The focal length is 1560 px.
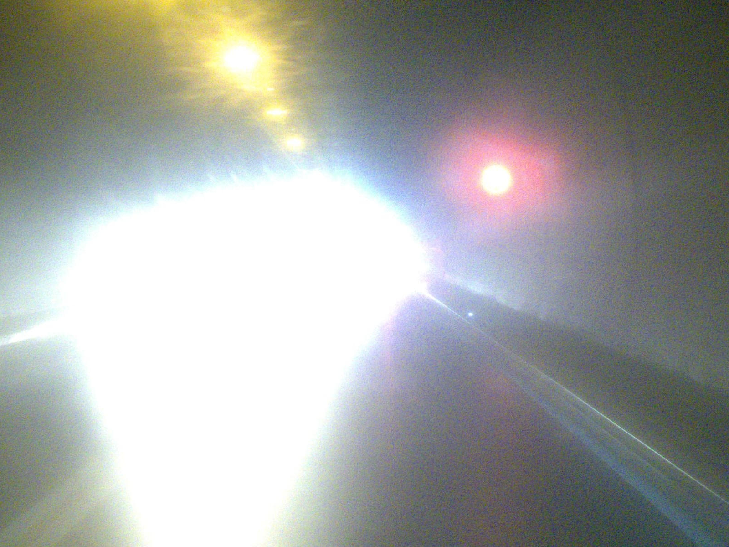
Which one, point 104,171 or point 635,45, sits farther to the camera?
point 104,171

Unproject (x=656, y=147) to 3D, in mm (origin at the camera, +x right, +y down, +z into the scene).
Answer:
(3596, -1546, 19191)

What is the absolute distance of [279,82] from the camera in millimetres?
33070

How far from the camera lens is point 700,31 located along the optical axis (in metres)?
15.7

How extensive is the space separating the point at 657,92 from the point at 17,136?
14827 millimetres

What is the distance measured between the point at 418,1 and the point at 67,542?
51.3 feet

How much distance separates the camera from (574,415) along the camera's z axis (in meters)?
14.1

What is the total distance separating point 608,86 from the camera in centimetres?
2181

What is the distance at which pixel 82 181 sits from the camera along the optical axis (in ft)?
115

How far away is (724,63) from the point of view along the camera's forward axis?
15118 millimetres

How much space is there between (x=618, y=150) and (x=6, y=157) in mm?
12191

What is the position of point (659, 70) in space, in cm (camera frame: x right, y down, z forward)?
(347, -236, 1833)

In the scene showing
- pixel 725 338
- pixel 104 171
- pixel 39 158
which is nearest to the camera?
pixel 725 338

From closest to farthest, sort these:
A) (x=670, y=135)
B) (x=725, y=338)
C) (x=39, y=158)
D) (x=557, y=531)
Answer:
(x=557, y=531) → (x=725, y=338) → (x=670, y=135) → (x=39, y=158)

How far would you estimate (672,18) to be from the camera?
16990 millimetres

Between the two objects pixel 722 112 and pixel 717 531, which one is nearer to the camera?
pixel 717 531

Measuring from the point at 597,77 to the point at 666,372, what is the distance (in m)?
7.13

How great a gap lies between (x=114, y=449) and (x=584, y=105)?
14530 millimetres

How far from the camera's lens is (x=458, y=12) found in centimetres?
2375

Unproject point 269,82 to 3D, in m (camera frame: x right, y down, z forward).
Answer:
(-2.01, -4.01, 33.04)

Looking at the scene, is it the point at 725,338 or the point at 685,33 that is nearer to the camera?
the point at 725,338

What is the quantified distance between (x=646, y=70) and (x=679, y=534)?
10.9 meters

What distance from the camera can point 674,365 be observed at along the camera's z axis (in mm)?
17120
